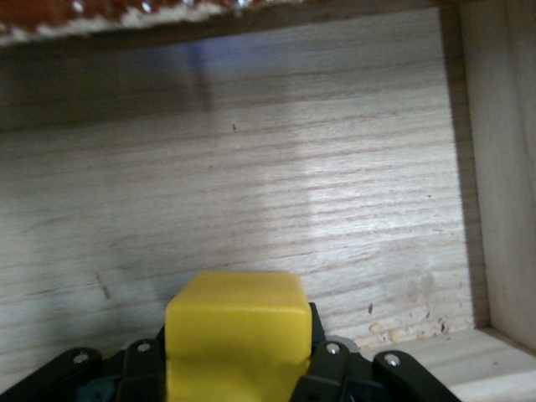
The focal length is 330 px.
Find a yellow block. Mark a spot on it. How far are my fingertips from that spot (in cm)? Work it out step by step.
Where the fingertips would meet: pixel (248, 320), depth: about 16.4 cm
Yellow block: pixel (239, 327), depth: about 10.9 cm
Ahead = object depth - fingertip depth = 10.9 - 16.4 = -5.5 cm
Right of the fingertips: about 0.0 cm
Down from the fingertips: about -1.8 cm
Total distance = sqrt(ahead^2 + right^2 + down^2) = sqrt((-5.5)^2 + 0.0^2 + (-1.8)^2) = 5.8 cm
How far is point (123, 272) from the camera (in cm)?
16.0
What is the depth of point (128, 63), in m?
0.155
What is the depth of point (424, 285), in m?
0.170
